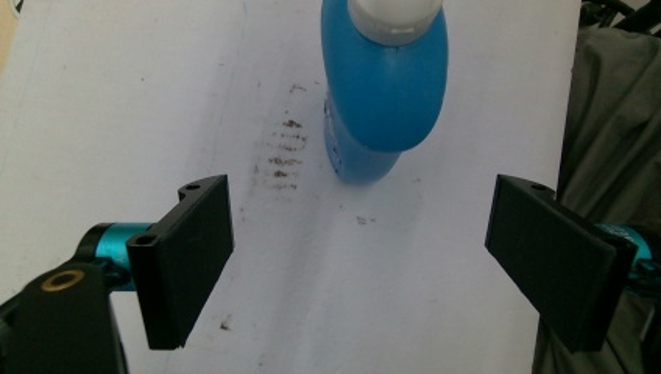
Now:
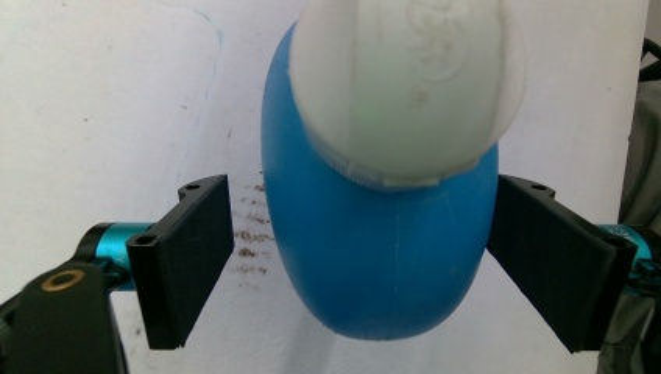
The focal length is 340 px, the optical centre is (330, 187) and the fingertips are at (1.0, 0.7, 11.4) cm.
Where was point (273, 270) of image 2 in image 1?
[301, 185]
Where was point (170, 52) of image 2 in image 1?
[206, 21]
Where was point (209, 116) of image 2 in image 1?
[241, 70]
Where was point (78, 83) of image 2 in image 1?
[133, 50]
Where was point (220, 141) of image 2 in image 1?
[252, 89]
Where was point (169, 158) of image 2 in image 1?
[212, 105]
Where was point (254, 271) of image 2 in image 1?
[287, 187]
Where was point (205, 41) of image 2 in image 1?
[232, 10]
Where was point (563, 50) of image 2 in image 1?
[520, 3]
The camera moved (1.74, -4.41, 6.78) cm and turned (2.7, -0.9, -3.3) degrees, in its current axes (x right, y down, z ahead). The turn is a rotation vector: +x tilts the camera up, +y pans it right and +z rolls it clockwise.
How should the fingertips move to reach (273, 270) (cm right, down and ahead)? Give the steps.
Match in image 1: (301, 185)
Lens distortion: small
With the camera's turn undone = (301, 185) rotated by (-2.7, 0.9, 3.3) degrees = (306, 200)
Parallax in y = 200 - 270 = -70 px
Pixels from centre = 200 - 187 = 13 px
Depth = (focal length * move down - pixels from centre * move ahead) / parallax = (340 * (-4.41) - 13 * 6.78) / (-70) = (-1499.4 - 88.14) / (-70) = -1587.54 / (-70) = 22.7 cm
Right of the camera = (x - centre x) * depth / focal length = (273 - 330) * 22.7 / 340 = -3.8 cm
Down from the camera = (y - centre y) * depth / focal length = (270 - 187) * 22.7 / 340 = 5.5 cm
Offset = (right, down, depth) - fingertips = (-3.8, 5.5, 22.7) - (1.0, 0.7, 11.4) = (-4.8, 4.8, 11.3) cm
Between the fingers? no
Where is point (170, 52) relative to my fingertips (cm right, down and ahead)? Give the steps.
Match in image 1: (206, 21)
Lens distortion: small
With the camera's turn undone = (206, 21) rotated by (-2.7, 0.9, 3.3) degrees = (224, 35)
Parallax in x = 224 - 170 = 54 px
Pixels from centre = 224 - 330 = -106 px
Depth = (focal length * move right - pixels from centre * move ahead) / parallax = (340 * 1.74 - (-106) * 6.78) / 54 = (591.6 - (-718.68)) / 54 = 1310.28 / 54 = 24.3 cm
Right of the camera: about -11.6 cm
Down from the camera: about -9.8 cm
Offset = (right, down, depth) - fingertips = (-11.6, -9.8, 24.3) - (1.0, 0.7, 11.4) = (-12.6, -10.5, 12.9) cm
Between the fingers? no
